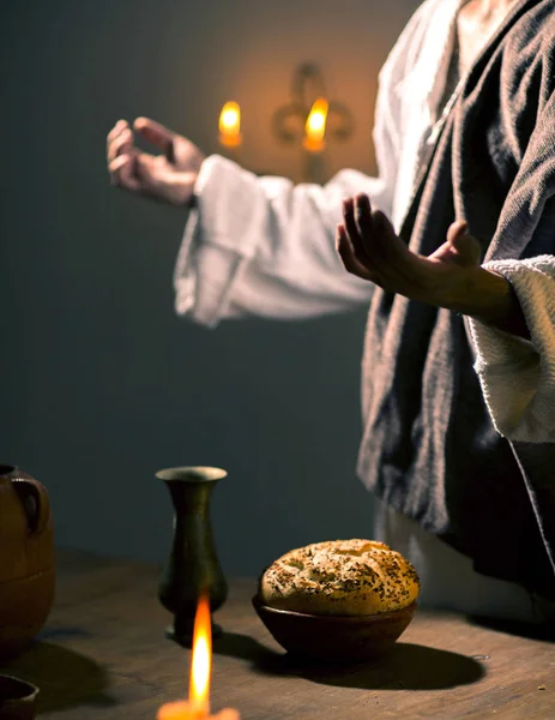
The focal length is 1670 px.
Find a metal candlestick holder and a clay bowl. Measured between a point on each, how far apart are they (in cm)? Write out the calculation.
Metal candlestick holder: pixel (192, 551), depth ≈ 161.9 cm
Clay bowl: pixel (335, 633), depth ≈ 148.7 cm
Gap across the image ≈ 14.6 cm
Depth gap = 161.9 − 148.7 = 13.2 cm
Straight-line distance = √(gap across the image² + depth gap²) = √(14.6² + 13.2²) = 19.7 cm
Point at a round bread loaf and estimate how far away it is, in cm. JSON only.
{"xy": [341, 580], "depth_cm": 149.8}
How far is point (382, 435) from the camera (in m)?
1.722
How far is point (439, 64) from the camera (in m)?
1.712
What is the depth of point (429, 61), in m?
1.734
